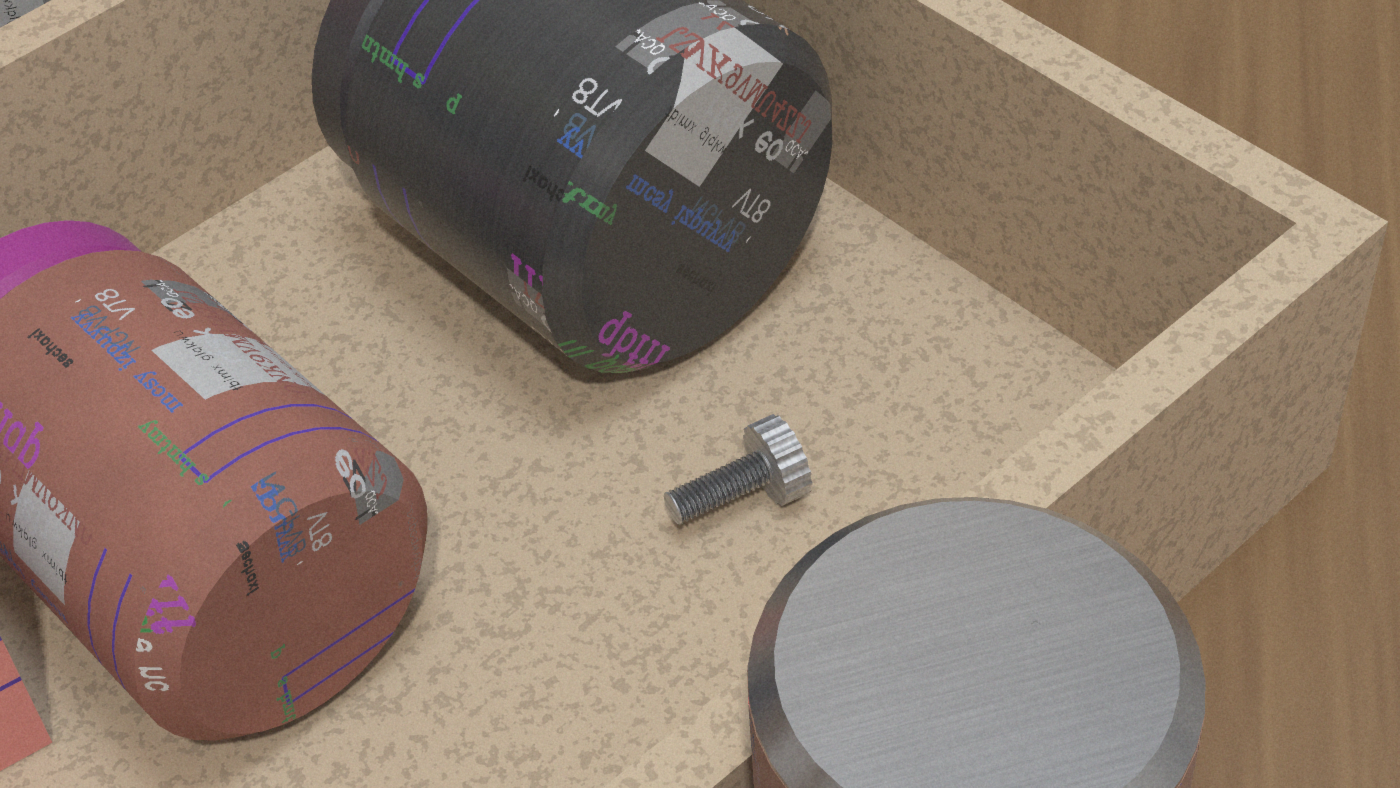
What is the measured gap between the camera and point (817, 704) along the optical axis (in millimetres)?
319

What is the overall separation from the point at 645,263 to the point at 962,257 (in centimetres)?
9.2

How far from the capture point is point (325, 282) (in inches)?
21.68

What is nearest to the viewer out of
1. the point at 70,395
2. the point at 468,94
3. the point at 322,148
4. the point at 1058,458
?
the point at 1058,458

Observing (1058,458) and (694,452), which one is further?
(694,452)

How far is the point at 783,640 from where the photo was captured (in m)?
0.326

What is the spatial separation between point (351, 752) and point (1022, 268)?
19.0 cm

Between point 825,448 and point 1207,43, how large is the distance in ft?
0.576

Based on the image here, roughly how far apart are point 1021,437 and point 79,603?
208 millimetres

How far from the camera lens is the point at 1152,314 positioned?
1.627 ft

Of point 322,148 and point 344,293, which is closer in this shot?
point 344,293

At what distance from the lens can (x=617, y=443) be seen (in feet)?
1.676

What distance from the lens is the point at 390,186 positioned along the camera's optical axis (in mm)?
507

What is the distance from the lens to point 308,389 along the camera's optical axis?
450 mm

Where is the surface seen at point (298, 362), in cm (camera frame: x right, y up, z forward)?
(-9.5, 0.7, 53.3)

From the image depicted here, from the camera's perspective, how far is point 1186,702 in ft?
1.040

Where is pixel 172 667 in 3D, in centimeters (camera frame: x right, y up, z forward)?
(-9.9, -5.1, 42.1)

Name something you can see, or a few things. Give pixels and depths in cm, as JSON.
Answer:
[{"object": "jar", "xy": [189, 491], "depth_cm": 41.8}]
